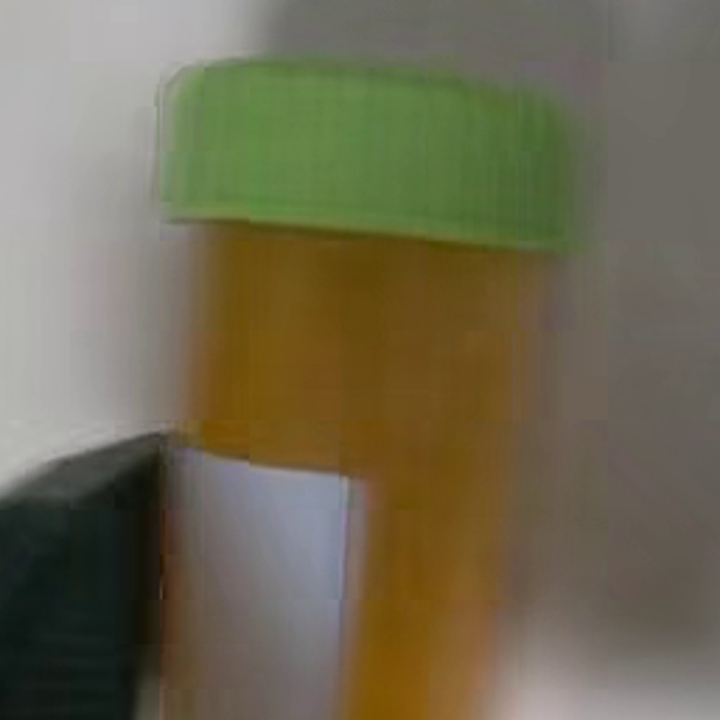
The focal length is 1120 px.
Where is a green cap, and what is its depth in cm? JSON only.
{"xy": [275, 144], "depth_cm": 7.9}
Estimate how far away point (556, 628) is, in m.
0.107
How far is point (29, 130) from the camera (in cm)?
11.0
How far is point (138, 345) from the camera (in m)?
0.109
